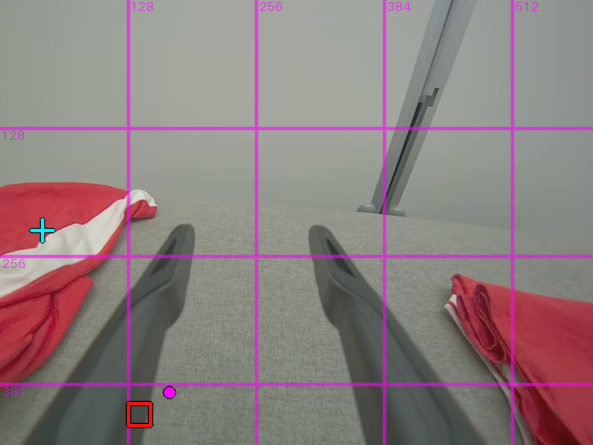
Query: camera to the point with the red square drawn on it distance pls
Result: 5.9 cm, roughly.
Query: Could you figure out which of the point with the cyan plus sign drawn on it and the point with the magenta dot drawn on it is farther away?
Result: It's the point with the cyan plus sign drawn on it.
